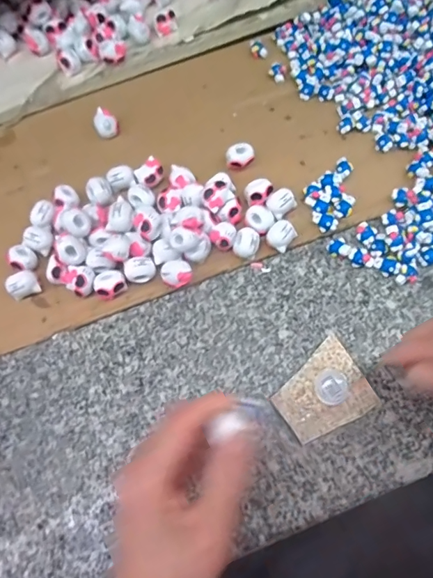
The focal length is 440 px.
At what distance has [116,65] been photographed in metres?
0.463

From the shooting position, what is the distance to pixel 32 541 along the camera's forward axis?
12.40 inches

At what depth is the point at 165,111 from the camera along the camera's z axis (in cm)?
45.7

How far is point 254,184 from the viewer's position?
0.396 meters

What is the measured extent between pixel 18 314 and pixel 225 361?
0.182m

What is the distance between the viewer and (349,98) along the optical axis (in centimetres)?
44.4

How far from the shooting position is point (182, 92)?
1.522ft

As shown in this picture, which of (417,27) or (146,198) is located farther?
(417,27)

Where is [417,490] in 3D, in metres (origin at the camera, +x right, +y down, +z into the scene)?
(0.189, 0.190, 0.413)

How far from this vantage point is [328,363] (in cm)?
35.0

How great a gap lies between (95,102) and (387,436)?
16.43 inches

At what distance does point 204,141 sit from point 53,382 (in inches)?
10.65

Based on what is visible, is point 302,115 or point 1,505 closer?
point 1,505

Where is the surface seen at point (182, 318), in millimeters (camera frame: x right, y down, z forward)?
(-30, 25, 376)

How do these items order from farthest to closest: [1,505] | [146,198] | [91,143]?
[91,143] → [146,198] → [1,505]

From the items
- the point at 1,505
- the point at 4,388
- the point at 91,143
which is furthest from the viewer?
the point at 91,143

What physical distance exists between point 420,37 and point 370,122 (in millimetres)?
107

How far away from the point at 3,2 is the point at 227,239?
380 millimetres

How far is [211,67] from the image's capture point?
1.535ft

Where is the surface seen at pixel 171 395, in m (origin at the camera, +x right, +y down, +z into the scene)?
(-0.036, 0.085, 0.353)

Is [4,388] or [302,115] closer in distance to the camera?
[4,388]

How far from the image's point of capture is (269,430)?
0.340 m

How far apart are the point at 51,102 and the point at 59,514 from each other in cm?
38.5
